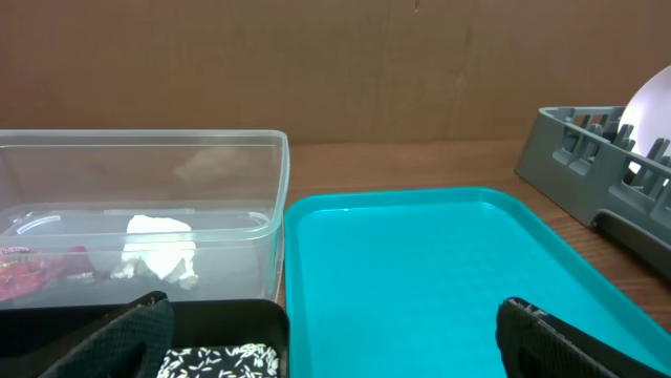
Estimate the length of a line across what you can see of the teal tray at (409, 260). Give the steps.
Real span ≈ 31.3 cm
Opposite edges: (286, 286), (606, 280)
Apparent span = √((606 − 286)² + (286 − 280)²) = 320 px
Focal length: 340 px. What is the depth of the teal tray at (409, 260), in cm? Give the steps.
Depth = focal length × real span ÷ apparent span = 340 × 31.3 ÷ 320 = 33.3 cm
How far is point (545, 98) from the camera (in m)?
0.631
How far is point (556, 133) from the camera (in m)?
0.471
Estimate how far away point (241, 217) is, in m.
0.400
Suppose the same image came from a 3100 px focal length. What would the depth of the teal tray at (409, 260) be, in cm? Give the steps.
Depth = focal length × real span ÷ apparent span = 3100 × 31.3 ÷ 320 = 303.2 cm
